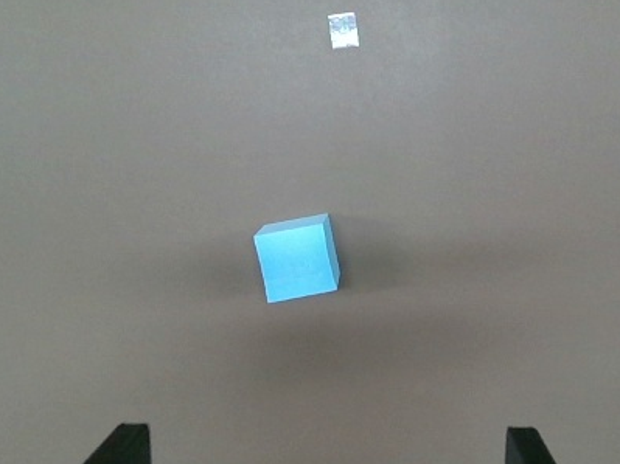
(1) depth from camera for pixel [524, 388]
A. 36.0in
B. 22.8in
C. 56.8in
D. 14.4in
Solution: B.
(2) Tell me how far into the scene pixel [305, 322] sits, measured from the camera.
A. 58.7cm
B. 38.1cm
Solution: A.
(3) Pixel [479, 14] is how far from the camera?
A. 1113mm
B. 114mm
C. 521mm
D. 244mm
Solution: C.
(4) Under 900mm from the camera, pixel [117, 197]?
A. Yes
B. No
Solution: A.
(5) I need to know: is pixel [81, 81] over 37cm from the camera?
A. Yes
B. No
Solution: A.
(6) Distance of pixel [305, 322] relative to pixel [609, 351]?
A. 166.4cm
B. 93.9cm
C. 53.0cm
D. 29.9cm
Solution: D.
